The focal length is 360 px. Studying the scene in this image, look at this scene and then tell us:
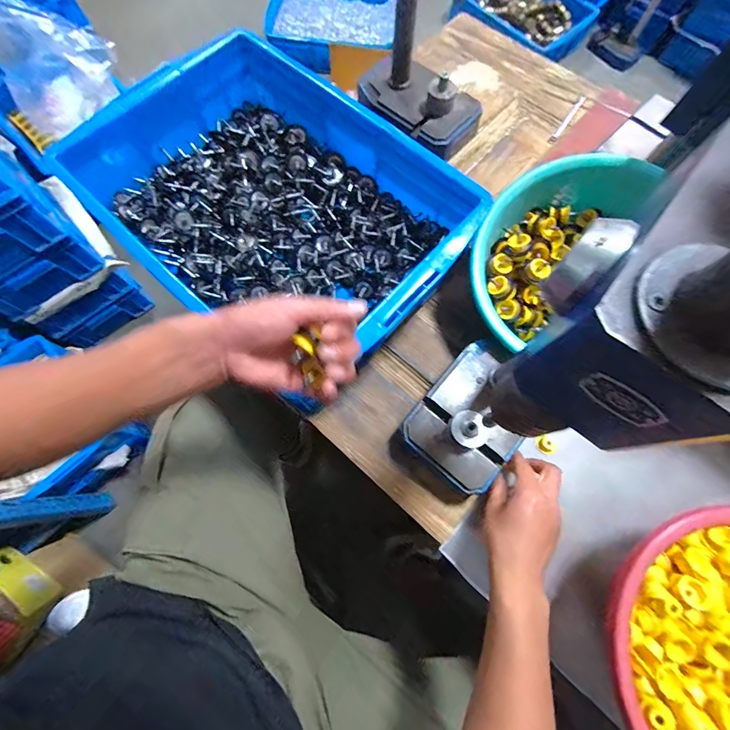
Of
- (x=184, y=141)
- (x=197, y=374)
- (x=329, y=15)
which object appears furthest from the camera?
(x=329, y=15)

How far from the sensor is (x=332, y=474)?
2.945 ft

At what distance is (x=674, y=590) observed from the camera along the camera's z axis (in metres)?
0.33

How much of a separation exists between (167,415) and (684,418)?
550mm

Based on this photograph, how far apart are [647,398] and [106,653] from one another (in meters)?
0.52

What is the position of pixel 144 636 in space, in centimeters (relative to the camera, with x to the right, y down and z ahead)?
(-23.2, 28.6, 37.4)

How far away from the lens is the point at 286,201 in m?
0.54

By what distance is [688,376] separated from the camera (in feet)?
0.39

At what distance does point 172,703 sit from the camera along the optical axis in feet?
1.15

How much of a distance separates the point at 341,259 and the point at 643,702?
1.904 ft

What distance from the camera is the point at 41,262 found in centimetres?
80.0

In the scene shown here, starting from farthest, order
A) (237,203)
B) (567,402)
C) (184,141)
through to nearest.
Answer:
(184,141)
(237,203)
(567,402)

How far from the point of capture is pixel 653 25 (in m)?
1.37

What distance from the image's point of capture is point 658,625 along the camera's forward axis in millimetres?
329

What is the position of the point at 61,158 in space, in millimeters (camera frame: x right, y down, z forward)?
(-411, -279, 480)

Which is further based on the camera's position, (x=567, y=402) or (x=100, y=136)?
(x=100, y=136)

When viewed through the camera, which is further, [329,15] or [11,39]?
[329,15]

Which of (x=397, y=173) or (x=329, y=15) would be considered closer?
(x=397, y=173)

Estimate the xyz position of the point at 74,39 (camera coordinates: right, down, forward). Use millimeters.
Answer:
(-809, -905, 989)

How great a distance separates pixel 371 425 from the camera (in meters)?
0.47

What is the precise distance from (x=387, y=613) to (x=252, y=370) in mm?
797

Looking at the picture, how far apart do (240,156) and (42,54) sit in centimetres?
112.0

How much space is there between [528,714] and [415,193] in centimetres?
59.2
